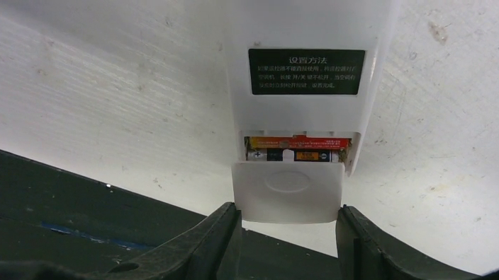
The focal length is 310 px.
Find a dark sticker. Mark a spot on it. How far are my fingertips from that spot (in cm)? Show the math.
Where the fingertips would meet: pixel (288, 207), depth ≈ 14.9 cm
Dark sticker: pixel (289, 71), depth ≈ 10.0 cm
Forward = object depth - fingertip depth = 10.0 - 14.9 = -4.9 cm
Right of the fingertips ≈ 0.1 cm
Down from the fingertips ≈ -5.0 cm
Straight-line distance = √(forward² + right² + down²) = √((-4.9)² + 0.1² + (-5.0)²) = 7.0 cm
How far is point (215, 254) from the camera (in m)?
0.094
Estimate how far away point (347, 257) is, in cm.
11.2
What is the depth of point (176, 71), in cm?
12.0
